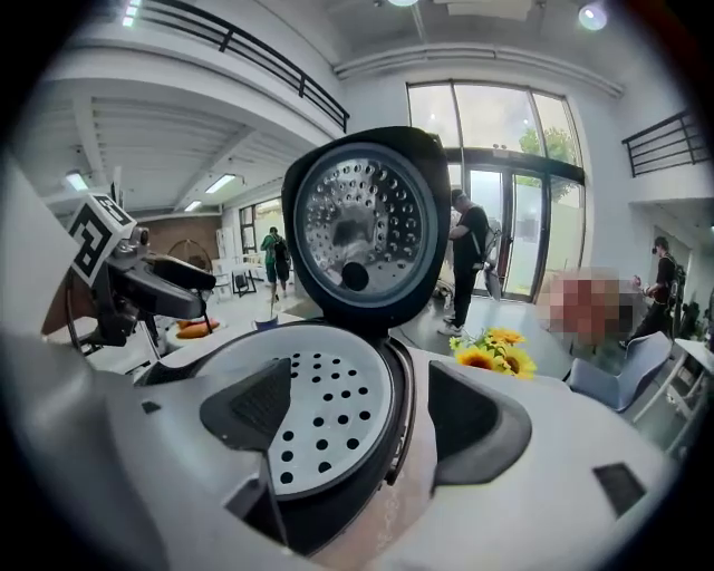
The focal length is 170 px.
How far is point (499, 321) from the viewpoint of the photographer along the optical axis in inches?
74.87

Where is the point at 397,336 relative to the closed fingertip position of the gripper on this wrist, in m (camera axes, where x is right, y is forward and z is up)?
(0.457, 1.664, -0.538)

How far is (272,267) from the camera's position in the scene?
3174 mm

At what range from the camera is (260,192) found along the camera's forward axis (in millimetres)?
4088

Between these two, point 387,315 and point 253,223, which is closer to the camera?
point 387,315

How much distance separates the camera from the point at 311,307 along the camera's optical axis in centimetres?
293.0

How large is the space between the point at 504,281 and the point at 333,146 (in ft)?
11.72

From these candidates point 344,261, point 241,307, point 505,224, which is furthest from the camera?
point 241,307

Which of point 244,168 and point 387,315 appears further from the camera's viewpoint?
point 244,168

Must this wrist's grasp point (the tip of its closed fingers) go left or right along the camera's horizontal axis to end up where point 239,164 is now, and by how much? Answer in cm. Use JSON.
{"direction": "left", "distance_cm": 215.4}

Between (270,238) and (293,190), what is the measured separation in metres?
3.28

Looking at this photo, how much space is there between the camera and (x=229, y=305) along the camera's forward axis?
10.557 feet

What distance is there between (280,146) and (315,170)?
294.5 cm

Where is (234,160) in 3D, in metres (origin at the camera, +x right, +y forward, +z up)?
(-2.086, 2.134, 2.101)

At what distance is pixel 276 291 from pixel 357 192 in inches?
152.68

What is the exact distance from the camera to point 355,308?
0.27m

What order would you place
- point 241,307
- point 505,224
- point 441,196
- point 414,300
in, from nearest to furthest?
point 441,196 < point 414,300 < point 505,224 < point 241,307

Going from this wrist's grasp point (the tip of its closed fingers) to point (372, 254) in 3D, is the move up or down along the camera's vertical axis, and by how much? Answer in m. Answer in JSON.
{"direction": "up", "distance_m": 0.091}

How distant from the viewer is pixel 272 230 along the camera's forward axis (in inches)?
127.24

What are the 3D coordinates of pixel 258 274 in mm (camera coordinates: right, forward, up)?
(-2845, 4484, 215)

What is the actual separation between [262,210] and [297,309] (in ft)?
12.01

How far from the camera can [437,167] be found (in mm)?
142

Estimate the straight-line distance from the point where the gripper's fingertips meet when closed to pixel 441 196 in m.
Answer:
0.18

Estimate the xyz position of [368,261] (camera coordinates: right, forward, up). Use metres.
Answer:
(0.017, 0.236, 0.029)

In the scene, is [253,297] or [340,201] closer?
[340,201]

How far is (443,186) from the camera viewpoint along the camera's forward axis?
0.15 meters

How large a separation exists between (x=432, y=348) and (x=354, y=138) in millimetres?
1776
